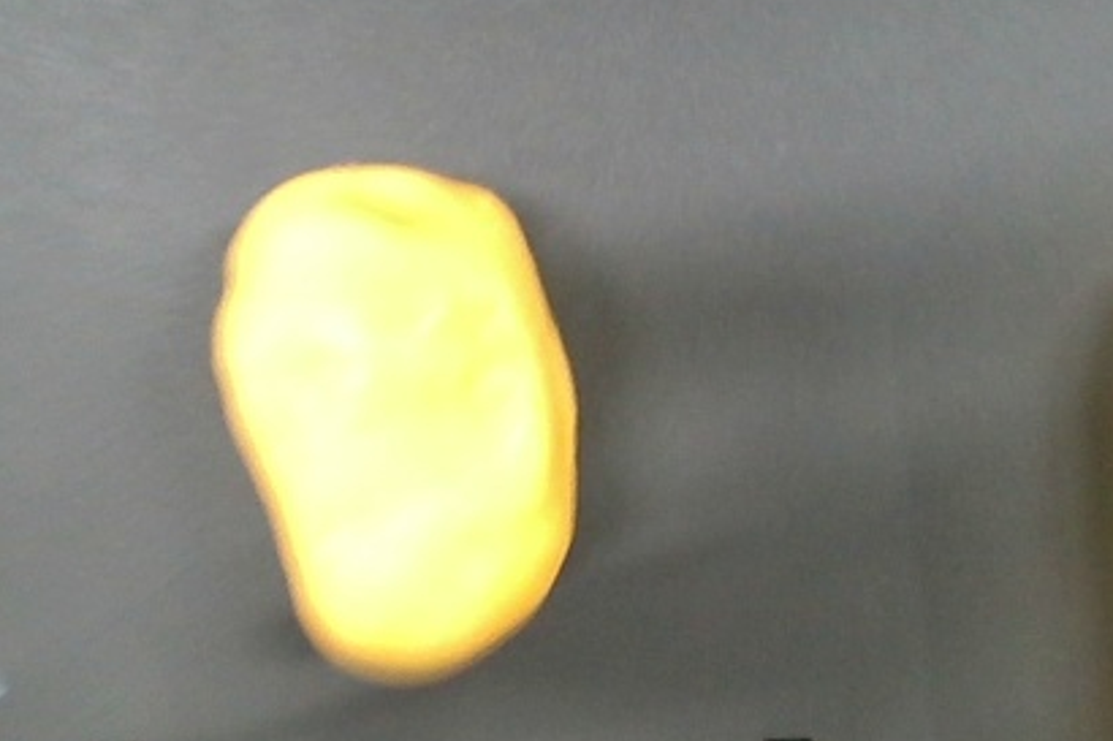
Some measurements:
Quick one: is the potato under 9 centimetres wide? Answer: Yep
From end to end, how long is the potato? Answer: 9.2 centimetres
